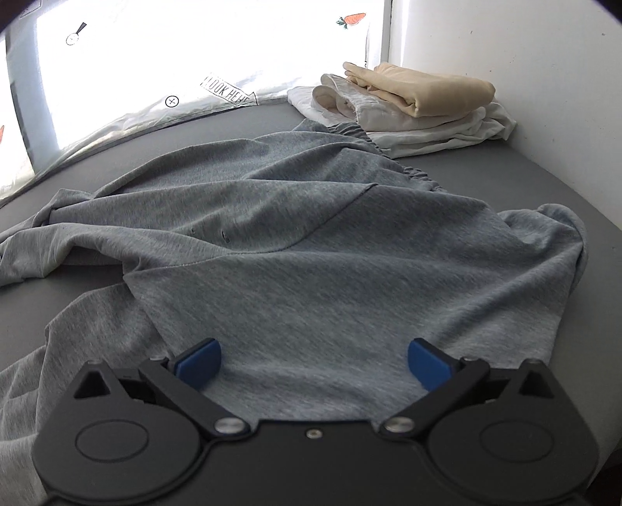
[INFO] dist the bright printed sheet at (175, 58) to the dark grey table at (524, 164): 26.5 in
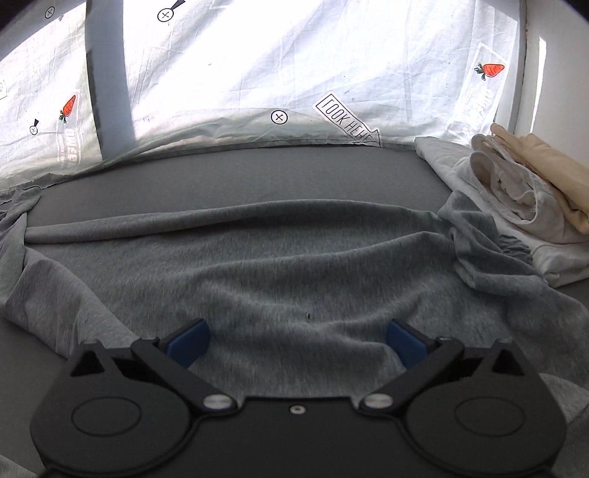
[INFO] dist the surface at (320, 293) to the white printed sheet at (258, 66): 16.0 in
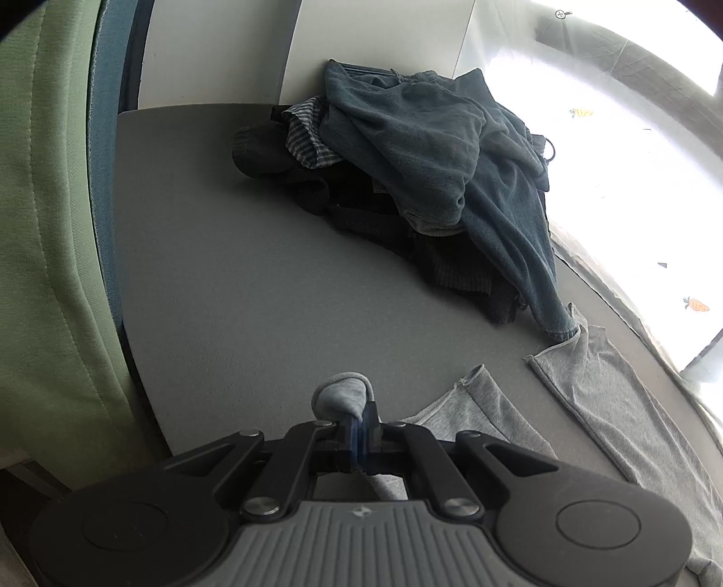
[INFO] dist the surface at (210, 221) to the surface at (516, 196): 15.7 in
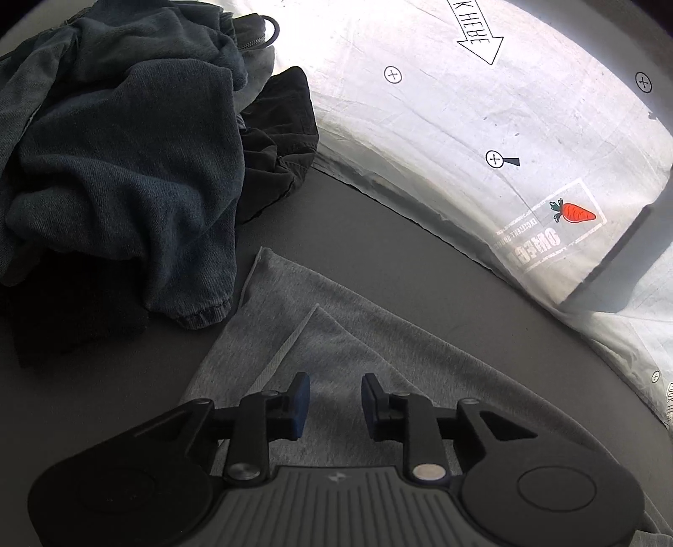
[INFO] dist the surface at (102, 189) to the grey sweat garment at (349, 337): 8.3 in
